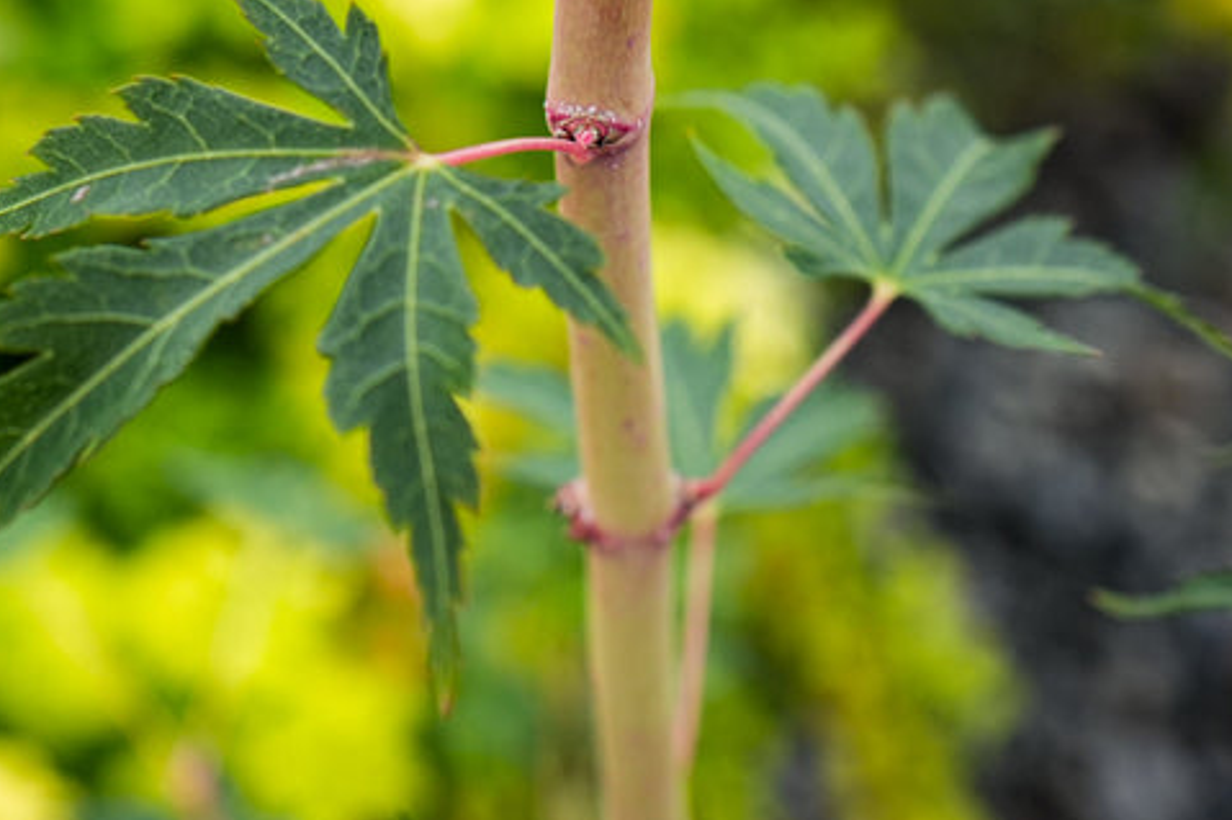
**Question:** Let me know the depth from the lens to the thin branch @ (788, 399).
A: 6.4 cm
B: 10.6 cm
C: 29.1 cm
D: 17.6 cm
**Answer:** D: 17.6 cm

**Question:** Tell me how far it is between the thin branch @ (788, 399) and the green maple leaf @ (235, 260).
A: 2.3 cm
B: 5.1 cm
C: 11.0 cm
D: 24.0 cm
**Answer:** B: 5.1 cm

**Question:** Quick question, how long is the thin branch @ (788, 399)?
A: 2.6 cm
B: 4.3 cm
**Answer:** A: 2.6 cm

